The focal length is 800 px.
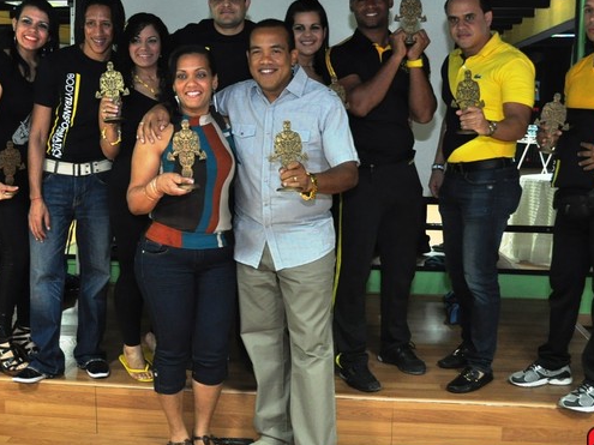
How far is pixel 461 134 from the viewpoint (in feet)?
10.4

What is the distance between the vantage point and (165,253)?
2672 millimetres

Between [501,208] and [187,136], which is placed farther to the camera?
[501,208]

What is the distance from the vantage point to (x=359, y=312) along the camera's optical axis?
3270mm

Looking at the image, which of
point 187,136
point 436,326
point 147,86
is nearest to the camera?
point 187,136

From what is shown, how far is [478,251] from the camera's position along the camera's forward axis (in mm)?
3202

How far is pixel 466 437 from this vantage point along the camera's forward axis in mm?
3245

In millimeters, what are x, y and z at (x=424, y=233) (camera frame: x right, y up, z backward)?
(772, -65, -4950)

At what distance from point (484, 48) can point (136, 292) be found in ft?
5.49

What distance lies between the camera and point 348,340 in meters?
3.31

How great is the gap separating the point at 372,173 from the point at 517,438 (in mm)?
1194

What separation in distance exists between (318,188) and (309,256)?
9.9 inches

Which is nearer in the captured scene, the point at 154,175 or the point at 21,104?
the point at 154,175

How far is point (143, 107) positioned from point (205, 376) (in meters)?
1.04

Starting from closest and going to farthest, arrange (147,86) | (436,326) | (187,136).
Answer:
(187,136)
(147,86)
(436,326)

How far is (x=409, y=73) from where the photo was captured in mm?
3221

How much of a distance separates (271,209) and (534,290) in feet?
9.11

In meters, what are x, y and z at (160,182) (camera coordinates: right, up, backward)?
(-0.43, 0.13, -2.51)

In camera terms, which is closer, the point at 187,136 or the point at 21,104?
the point at 187,136

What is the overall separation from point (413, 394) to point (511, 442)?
1.38ft

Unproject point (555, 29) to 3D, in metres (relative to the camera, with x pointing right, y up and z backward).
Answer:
(1.63, 1.22, -5.18)

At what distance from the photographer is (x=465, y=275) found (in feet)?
10.8

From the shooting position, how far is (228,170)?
267 centimetres
